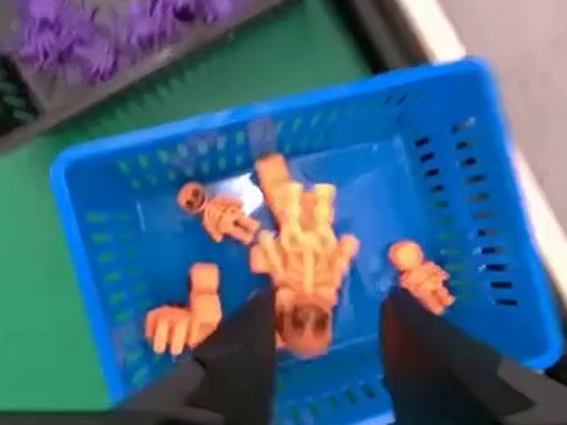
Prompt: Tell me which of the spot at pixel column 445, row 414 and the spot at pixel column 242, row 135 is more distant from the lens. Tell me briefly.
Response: The spot at pixel column 242, row 135.

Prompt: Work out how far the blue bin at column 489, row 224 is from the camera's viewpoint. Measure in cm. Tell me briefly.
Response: Around 19.6 cm.

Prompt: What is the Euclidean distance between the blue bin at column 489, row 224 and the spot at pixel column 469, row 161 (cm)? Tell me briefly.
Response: About 2.5 cm.

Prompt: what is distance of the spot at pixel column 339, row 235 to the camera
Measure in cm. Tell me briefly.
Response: Somewhere near 22.4 cm.

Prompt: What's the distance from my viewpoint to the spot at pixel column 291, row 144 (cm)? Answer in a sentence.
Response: Its depth is about 20.4 cm.

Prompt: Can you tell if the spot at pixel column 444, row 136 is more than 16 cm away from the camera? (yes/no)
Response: yes

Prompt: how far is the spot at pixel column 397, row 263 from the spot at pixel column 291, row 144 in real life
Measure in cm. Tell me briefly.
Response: About 7.0 cm, straight-line.

